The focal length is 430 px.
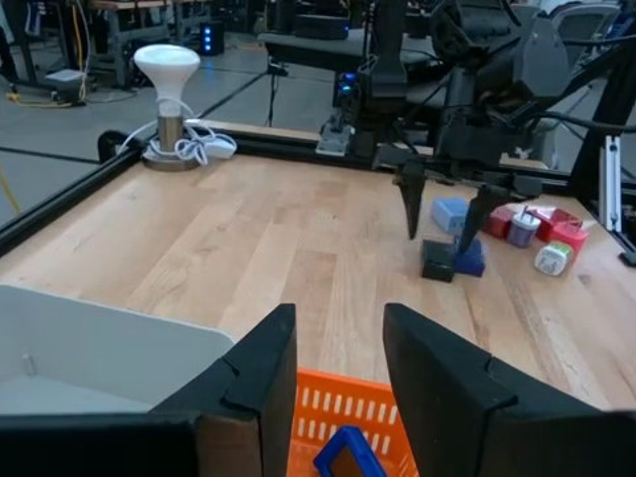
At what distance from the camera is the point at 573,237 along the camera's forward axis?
513mm

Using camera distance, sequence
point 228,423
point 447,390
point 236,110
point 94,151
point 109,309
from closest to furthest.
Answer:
1. point 228,423
2. point 447,390
3. point 109,309
4. point 94,151
5. point 236,110

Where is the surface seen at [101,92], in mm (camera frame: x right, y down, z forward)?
(-2182, -1475, 4218)

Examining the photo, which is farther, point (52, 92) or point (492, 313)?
point (52, 92)

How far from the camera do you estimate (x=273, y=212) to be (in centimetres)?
57.9

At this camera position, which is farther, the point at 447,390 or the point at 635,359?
the point at 635,359

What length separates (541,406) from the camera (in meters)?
0.06

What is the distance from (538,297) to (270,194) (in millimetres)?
368

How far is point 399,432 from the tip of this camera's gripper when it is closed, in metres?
0.20

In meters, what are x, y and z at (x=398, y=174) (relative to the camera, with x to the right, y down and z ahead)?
(0.089, -0.072, 0.486)

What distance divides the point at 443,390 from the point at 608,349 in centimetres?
42.2

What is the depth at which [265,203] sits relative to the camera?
1.970ft

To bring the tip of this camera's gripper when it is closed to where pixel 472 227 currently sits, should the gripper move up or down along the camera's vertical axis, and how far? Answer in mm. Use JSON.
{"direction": "up", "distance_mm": 33}

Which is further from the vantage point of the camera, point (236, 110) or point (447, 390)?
point (236, 110)

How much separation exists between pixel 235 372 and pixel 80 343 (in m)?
0.27

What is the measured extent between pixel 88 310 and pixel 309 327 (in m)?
0.19

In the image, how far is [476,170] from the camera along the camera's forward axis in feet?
1.57

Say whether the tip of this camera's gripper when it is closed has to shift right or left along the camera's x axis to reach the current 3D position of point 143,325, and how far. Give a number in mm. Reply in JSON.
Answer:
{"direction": "left", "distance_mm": 117}

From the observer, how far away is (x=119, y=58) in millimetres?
4224

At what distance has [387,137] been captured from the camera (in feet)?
2.40

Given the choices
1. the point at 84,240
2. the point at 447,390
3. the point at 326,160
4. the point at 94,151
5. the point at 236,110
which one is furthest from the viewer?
the point at 236,110

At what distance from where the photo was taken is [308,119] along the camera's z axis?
3309 millimetres

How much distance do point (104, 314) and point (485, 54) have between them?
0.42 m

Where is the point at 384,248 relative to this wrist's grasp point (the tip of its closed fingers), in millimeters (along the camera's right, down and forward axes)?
(75, -8, 416)

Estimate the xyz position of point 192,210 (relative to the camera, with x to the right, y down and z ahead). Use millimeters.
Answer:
(-167, -38, 565)

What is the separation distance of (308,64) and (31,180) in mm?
2104

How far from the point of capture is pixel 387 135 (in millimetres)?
731
